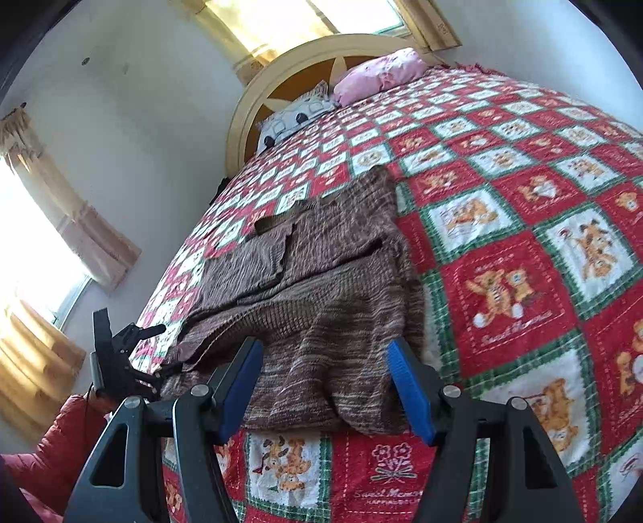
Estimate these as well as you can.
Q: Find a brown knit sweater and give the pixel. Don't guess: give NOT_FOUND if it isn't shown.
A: x=322, y=282
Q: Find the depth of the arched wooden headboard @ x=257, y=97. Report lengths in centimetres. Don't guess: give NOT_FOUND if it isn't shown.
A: ~141.4 cm
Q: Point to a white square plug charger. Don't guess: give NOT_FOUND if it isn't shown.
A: NOT_FOUND
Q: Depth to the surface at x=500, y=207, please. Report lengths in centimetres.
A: ~18.8 cm
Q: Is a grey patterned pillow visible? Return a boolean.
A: true
